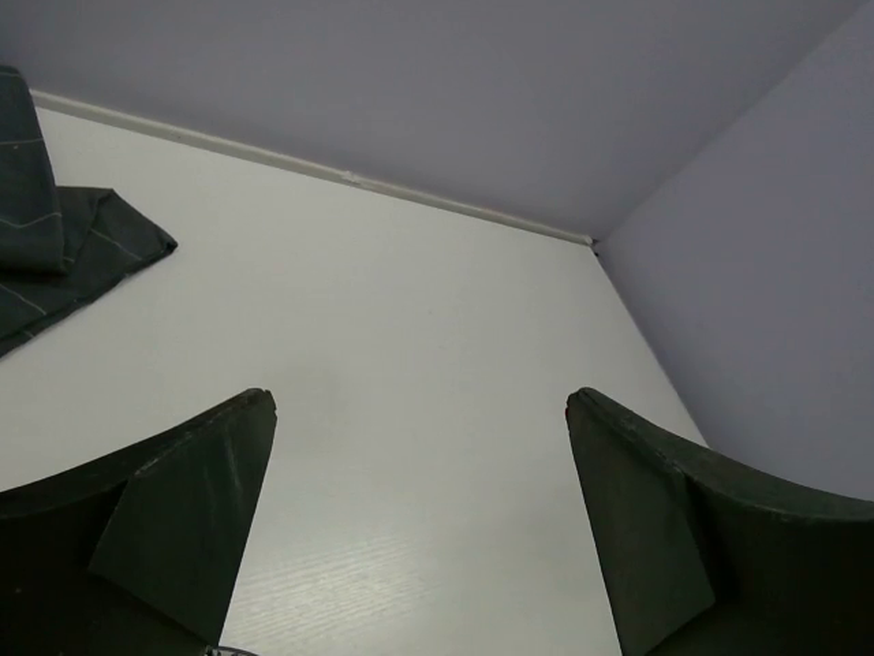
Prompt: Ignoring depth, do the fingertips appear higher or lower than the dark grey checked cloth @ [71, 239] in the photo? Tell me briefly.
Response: In the photo, the fingertips appear lower than the dark grey checked cloth @ [71, 239].

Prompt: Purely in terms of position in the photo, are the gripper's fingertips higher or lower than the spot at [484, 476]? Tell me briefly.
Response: The gripper's fingertips are higher in the photo.

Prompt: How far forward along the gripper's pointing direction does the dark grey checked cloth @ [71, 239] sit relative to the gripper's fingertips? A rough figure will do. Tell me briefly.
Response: Approx. 10 inches.

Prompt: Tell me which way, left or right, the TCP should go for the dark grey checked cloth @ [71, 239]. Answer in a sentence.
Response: I'd say left.

